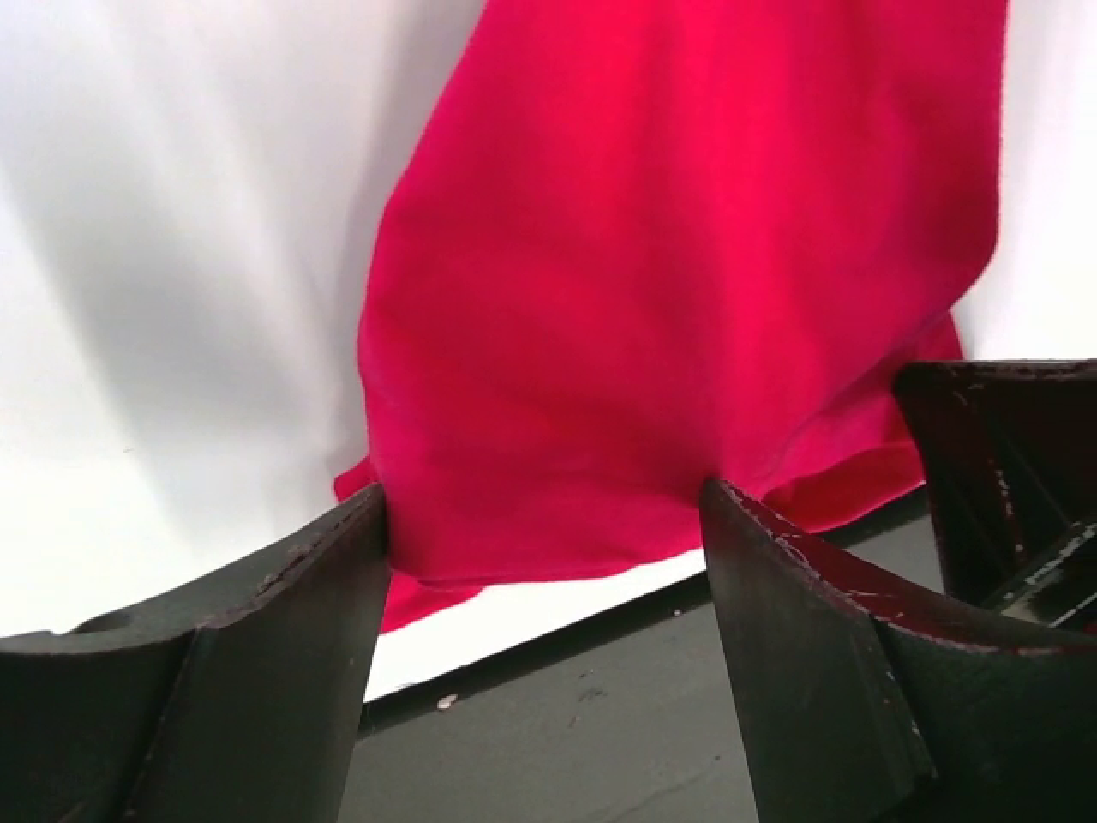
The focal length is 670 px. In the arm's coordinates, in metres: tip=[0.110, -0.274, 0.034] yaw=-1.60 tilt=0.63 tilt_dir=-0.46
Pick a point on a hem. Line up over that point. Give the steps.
Hem: at (566, 515)
Where the gripper would land: (546, 496)
Gap right in the picture ≈ 0.004 m
Gap up in the picture ≈ -0.004 m
Picture right, in the arm's axes = (cos(yaw), sin(yaw)) = (cos(-1.60), sin(-1.60)) = (-0.029, -1.000)
Picture up, in the arm's axes = (-sin(yaw), cos(yaw)) = (1.000, -0.029)
Move = gap right × picture right + gap up × picture up = 0.004 × (-0.029, -1.000) + (-0.004) × (1.000, -0.029) = (-0.004, -0.004) m
New position = tip + move = (0.110, -0.274) + (-0.004, -0.004) = (0.106, -0.278) m
Length of the move = √((-0.004)² + (-0.004)²) = 0.006 m
Lined up before the move (within 0.02 m)? 0.006 < 0.02, so yes
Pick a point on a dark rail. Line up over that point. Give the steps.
Dark rail: at (566, 720)
Where the gripper would land: (546, 496)
Gap right in the picture ≈ 0.014 m
Gap up in the picture ≈ -0.090 m
Picture right, in the arm's axes = (cos(yaw), sin(yaw)) = (cos(-1.60), sin(-1.60)) = (-0.029, -1.000)
Picture up, in the arm's axes = (-sin(yaw), cos(yaw)) = (1.000, -0.029)
Move = gap right × picture right + gap up × picture up = 0.014 × (-0.029, -1.000) + (-0.090) × (1.000, -0.029) = (-0.090, -0.011) m
New position = tip + move = (0.110, -0.274) + (-0.090, -0.011) = (0.020, -0.285) m
Length of the move = √((-0.090)² + (-0.011)²) = 0.091 m
Lined up before the move (within 0.02 m)? 0.091 ≥ 0.02, so no
